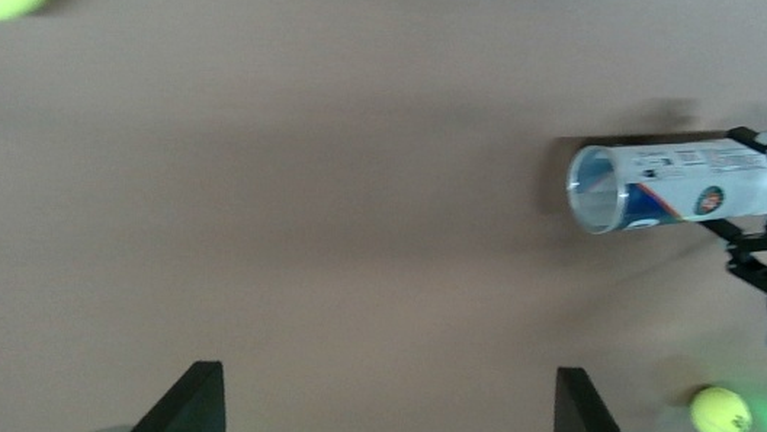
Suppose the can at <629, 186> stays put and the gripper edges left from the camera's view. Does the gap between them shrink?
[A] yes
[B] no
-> [B]
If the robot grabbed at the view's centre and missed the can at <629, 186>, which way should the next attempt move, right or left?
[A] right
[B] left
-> [A]
